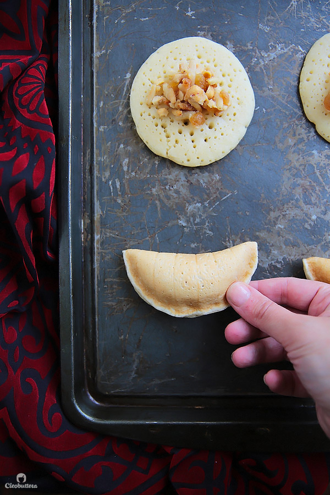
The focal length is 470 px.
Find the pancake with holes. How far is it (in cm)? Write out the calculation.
Position in the image: (191, 101)
Edges: (188, 166), (196, 37)
Apparent span = √((196 - 188)² + (166 - 37)²) = 129 px
Real span ≈ 9.7 cm
Depth = focal length × real span / apparent span = 470 × 9.7 / 129 = 35.3 cm
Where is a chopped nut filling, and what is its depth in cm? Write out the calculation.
Position in the image: (189, 94)
Edges: (148, 93), (229, 95)
Apparent span = √((229 - 148)² + (95 - 93)²) = 81 px
Real span ≈ 5.8 cm
Depth = focal length × real span / apparent span = 470 × 5.8 / 81 = 33.7 cm
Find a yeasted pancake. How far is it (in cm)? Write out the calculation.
Position in the image: (190, 277)
Edges: (131, 282), (254, 270)
Apparent span = √((254 - 131)² + (282 - 270)²) = 124 px
Real span ≈ 8.9 cm
Depth = focal length × real span / apparent span = 470 × 8.9 / 124 = 33.7 cm
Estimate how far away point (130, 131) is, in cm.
36.4
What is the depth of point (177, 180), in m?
0.363
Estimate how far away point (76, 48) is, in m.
0.362
